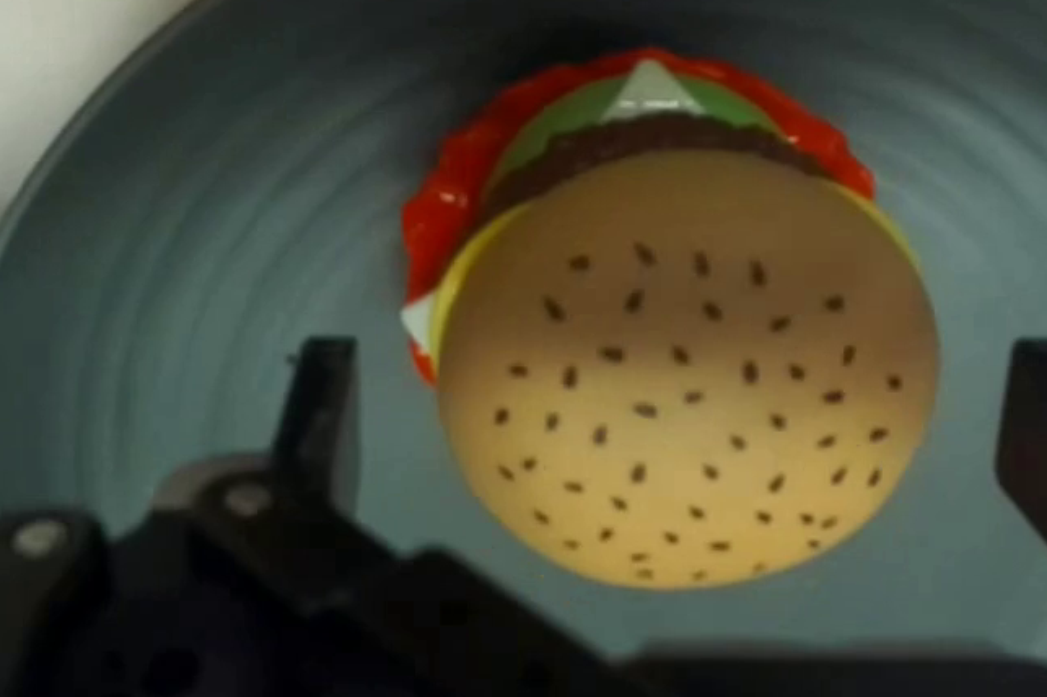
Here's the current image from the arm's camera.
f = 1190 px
- Grasp planning: width of the seeded tan bun in cm? A rough figure will do. Say it as you would aloud.
- Seven centimetres.
- Camera distance of the seeded tan bun in cm? A rough figure will do. Say it as you would aloud.
- Fifteen centimetres.
